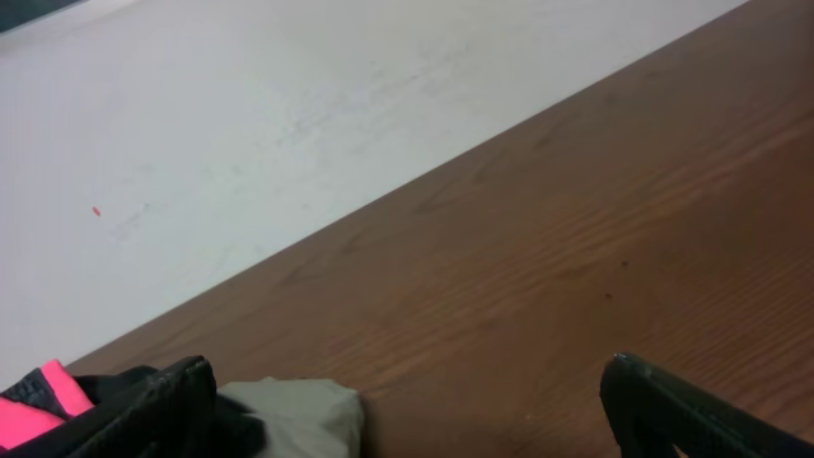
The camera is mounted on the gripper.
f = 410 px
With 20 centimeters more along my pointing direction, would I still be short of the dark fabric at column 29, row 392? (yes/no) no
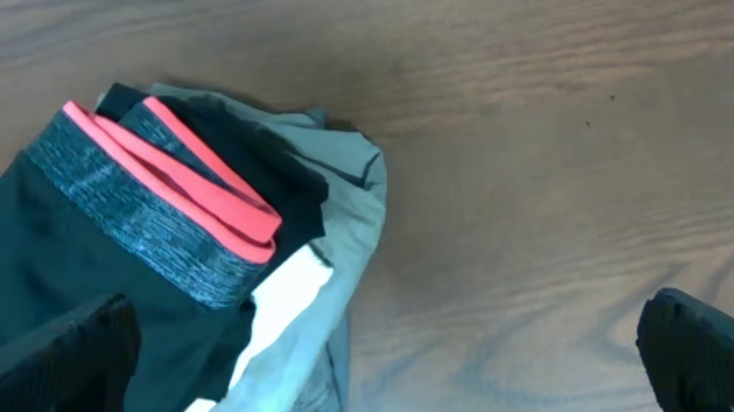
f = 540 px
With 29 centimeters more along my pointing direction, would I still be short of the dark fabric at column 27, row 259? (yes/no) no
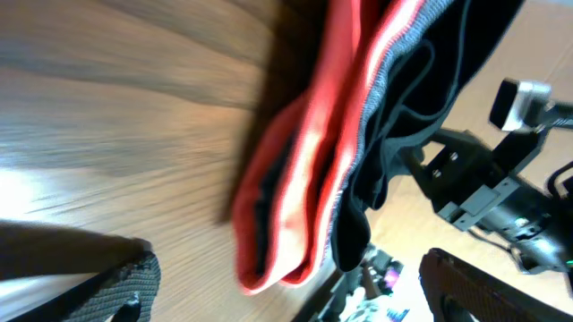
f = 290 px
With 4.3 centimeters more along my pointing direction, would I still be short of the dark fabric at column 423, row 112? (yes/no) yes
